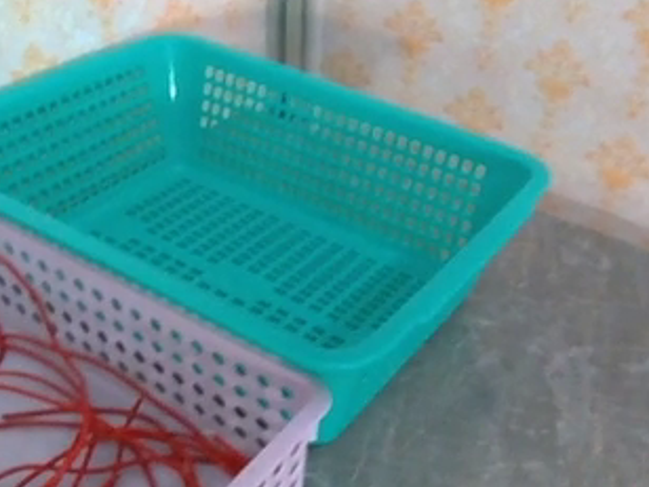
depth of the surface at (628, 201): 719 millimetres
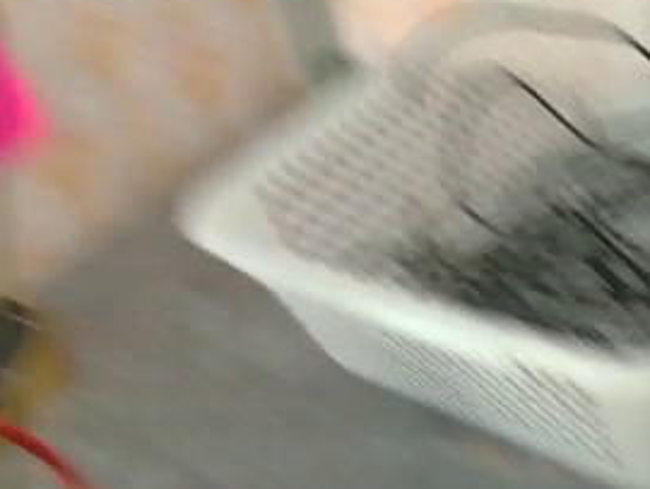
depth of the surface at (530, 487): 376 millimetres
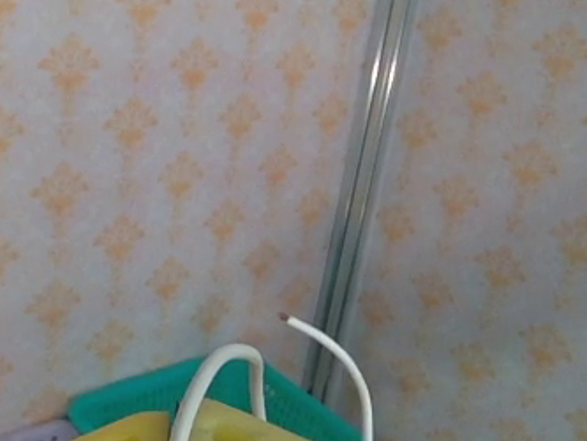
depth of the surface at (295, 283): 942 millimetres
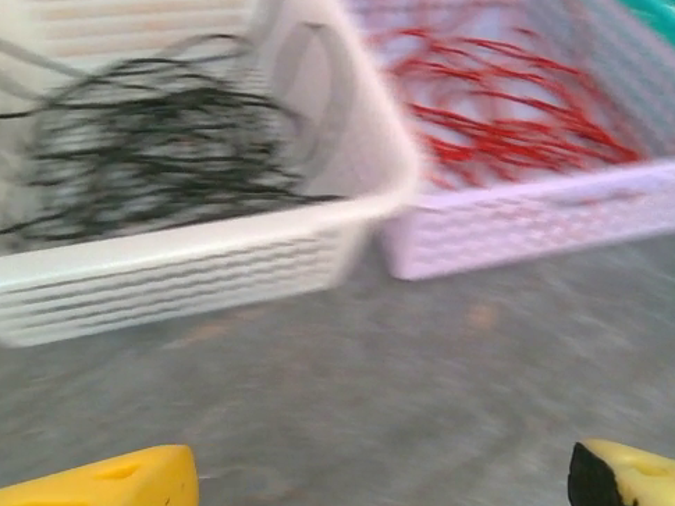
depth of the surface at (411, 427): 284 millimetres
